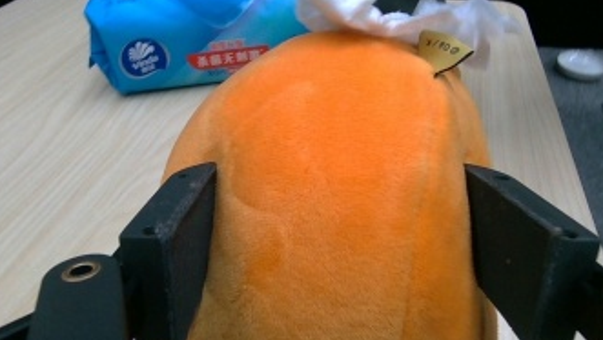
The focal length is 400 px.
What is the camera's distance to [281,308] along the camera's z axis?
0.073 meters

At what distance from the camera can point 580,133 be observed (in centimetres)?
116.7

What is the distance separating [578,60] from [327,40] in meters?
1.626

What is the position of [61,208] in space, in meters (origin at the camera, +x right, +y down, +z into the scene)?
(-0.142, 0.023, 0.233)

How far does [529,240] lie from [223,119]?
0.230 ft

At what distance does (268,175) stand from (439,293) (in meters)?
0.041

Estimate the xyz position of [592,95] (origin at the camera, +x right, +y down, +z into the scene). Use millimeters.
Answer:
(963, -247, 1290)

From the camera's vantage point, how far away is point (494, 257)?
0.264ft

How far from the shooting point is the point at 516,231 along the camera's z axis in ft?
0.245

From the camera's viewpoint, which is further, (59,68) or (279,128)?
(59,68)

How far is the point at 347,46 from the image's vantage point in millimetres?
100

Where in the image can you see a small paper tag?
(443,50)

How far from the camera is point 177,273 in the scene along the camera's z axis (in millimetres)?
69

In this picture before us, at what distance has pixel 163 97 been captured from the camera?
1.016 ft

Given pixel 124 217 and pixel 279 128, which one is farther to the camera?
pixel 124 217

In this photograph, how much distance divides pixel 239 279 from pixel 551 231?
5.7 cm

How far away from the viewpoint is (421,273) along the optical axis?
73 mm

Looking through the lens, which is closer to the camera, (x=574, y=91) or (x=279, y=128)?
(x=279, y=128)
